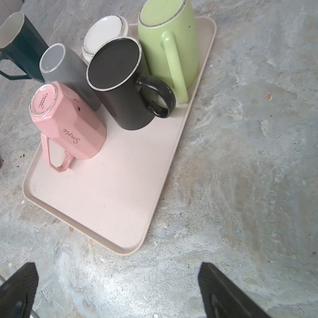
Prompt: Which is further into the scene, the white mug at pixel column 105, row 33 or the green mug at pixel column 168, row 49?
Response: From the camera's viewpoint, the farther of the white mug at pixel column 105, row 33 and the green mug at pixel column 168, row 49 is the white mug.

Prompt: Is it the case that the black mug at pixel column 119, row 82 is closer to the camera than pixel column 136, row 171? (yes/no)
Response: Yes.

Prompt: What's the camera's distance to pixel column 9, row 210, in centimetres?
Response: Pixel column 9, row 210 sits 30.7 centimetres from the camera.

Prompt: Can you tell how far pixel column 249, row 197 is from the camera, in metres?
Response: Looking through the camera, pixel column 249, row 197 is about 0.246 metres away.

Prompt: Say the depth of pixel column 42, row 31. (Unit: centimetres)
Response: In this image, the depth of pixel column 42, row 31 is roughly 48.6 centimetres.

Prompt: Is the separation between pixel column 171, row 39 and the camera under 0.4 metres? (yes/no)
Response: Yes.

